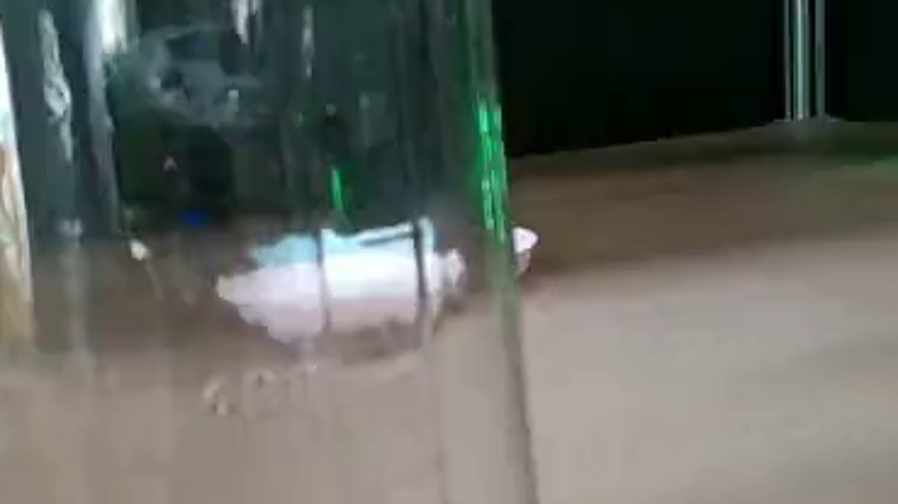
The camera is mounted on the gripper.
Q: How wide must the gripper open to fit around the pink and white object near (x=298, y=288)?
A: 1.2 cm
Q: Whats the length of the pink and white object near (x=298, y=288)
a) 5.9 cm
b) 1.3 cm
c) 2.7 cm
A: c) 2.7 cm
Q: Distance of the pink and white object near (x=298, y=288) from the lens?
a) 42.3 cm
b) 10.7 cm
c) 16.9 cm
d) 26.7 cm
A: b) 10.7 cm
